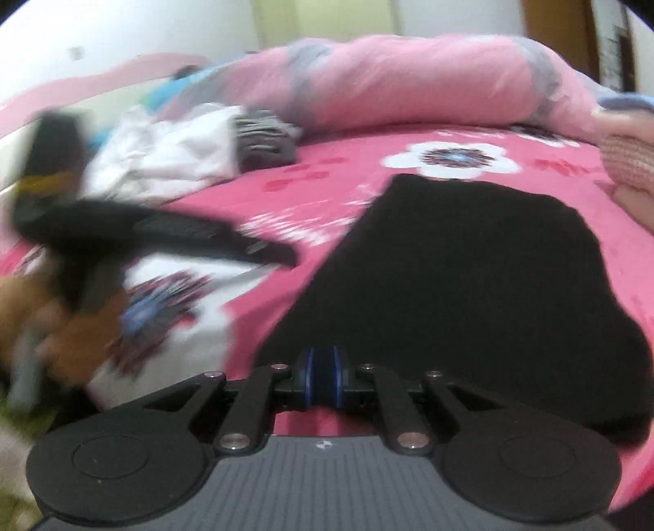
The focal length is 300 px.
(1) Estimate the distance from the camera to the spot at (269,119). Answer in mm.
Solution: 627 mm
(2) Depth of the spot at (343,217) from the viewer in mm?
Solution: 330 mm
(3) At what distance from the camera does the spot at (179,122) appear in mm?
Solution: 640 mm
